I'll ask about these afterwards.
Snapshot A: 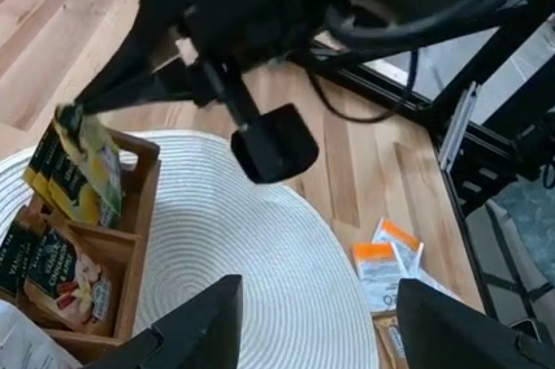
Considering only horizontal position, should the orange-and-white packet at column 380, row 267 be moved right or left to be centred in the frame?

left

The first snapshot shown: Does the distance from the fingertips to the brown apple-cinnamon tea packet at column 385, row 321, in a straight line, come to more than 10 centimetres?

yes

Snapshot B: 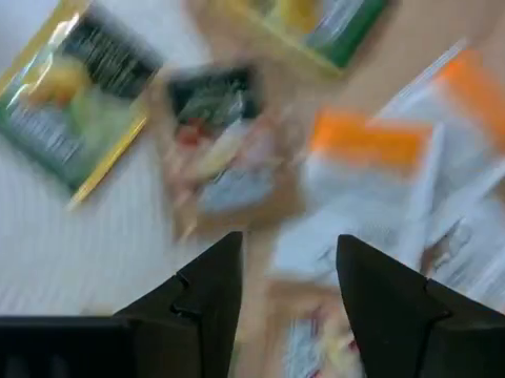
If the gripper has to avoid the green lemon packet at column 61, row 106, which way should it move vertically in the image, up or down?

down

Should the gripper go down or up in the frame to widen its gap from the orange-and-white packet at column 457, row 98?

down

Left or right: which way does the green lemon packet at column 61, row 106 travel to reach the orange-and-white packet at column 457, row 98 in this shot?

right

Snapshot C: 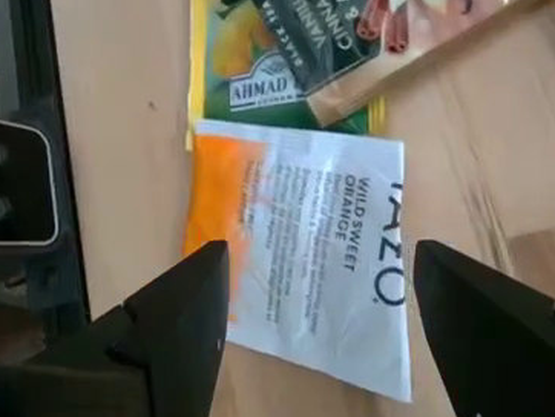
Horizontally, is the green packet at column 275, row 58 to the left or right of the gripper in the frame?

left

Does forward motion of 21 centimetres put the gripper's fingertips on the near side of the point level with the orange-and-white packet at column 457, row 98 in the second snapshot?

no

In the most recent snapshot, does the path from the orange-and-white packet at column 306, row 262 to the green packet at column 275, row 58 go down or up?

up

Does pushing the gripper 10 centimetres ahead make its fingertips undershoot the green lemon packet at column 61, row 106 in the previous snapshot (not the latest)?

no

